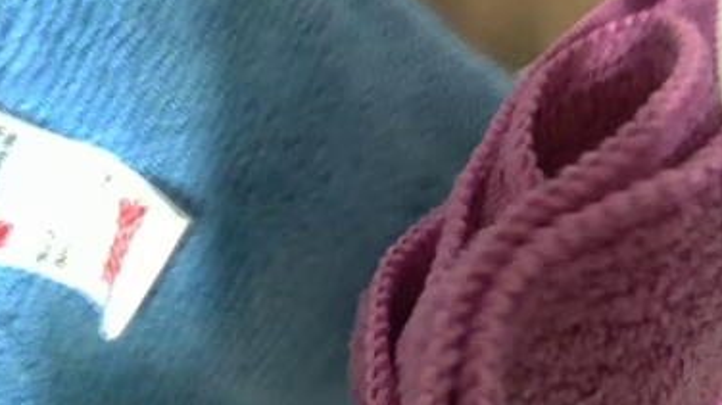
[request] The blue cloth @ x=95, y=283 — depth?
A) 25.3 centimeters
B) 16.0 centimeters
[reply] B) 16.0 centimeters
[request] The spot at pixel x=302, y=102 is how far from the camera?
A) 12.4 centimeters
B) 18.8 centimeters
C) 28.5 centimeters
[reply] B) 18.8 centimeters
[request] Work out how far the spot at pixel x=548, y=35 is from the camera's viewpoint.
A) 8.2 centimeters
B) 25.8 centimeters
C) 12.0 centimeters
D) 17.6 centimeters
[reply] B) 25.8 centimeters
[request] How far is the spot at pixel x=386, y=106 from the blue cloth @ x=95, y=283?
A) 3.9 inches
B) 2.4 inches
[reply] A) 3.9 inches
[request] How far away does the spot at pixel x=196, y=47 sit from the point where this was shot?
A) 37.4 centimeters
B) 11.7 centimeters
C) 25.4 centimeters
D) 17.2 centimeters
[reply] D) 17.2 centimeters
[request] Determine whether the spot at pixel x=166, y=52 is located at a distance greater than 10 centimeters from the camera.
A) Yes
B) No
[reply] A) Yes
